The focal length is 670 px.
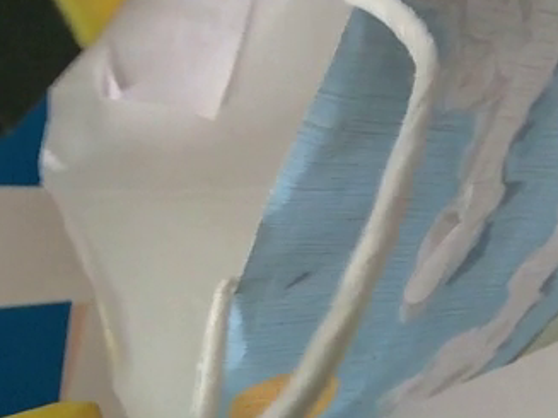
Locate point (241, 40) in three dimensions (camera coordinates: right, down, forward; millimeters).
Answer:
(-13, -59, 234)

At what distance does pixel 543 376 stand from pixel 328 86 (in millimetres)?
326

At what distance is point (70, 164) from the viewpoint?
234 mm

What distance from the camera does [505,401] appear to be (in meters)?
0.403

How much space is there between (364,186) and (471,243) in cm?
4.6

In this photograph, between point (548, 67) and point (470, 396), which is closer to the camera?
point (548, 67)

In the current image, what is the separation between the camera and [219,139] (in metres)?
0.247

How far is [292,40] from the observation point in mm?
240

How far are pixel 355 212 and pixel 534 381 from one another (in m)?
0.298

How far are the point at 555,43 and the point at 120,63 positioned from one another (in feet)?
0.470

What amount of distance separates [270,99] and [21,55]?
0.293 feet

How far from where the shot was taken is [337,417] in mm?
197

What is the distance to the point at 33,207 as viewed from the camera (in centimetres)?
63.1

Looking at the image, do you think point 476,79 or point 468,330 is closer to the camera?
point 476,79

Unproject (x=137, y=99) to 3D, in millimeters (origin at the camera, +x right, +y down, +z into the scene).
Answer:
(-47, -37, 231)

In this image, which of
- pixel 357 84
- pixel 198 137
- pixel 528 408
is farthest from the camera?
pixel 528 408

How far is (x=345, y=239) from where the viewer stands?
14.2 centimetres

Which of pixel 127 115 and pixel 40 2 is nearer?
pixel 40 2

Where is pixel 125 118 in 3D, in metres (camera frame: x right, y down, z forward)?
(-0.051, -0.031, 0.232)

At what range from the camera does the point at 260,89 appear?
246mm

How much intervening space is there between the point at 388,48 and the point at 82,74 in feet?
0.446

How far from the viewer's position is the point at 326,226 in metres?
0.137

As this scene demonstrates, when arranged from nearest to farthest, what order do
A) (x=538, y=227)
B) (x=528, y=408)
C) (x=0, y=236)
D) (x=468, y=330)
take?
(x=538, y=227) → (x=468, y=330) → (x=528, y=408) → (x=0, y=236)
